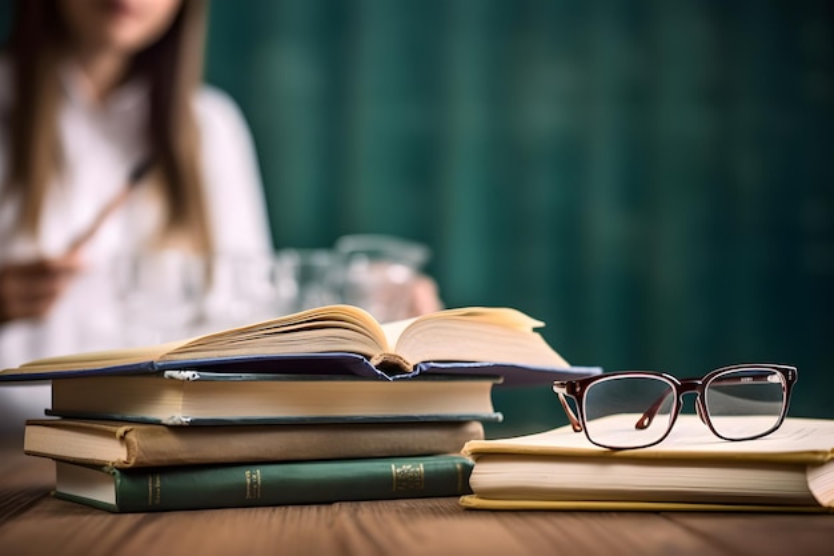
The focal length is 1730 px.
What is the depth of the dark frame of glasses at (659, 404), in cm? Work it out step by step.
Edge pixels: (554, 392), (797, 376)
Real span: about 14.5 cm
Apparent span = sqrt((797 - 554)^2 + (392 - 376)^2) = 244 px
Distance from the camera = focal length * real span / apparent span = 1730 * 14.5 / 244 = 102.8 cm
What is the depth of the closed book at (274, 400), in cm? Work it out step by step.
Edge pixels: (51, 400), (491, 400)
Real span: about 26.9 cm
Apparent span = 491 - 51 = 440 px
Distance from the camera = focal length * real span / apparent span = 1730 * 26.9 / 440 = 105.8 cm
